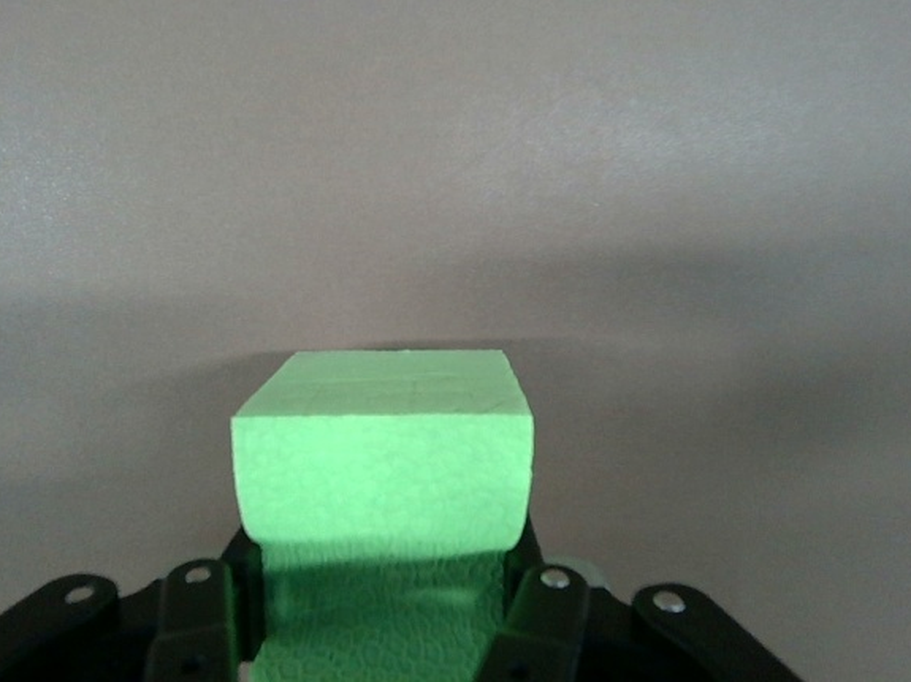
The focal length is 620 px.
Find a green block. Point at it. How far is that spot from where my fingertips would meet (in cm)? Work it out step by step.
Where the fingertips would meet: pixel (392, 541), depth ≈ 16.4 cm
Green block: pixel (382, 464), depth ≈ 12.4 cm
Ahead = object depth - fingertip depth = 12.4 - 16.4 = -4.0 cm
Right of the fingertips ≈ 0.1 cm
Down from the fingertips ≈ -3.1 cm
Total distance = √(ahead² + right² + down²) = √((-4.0)² + 0.1² + (-3.1)²) = 5.1 cm
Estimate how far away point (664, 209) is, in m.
0.23
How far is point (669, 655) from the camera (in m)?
0.10
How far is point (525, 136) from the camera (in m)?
0.21
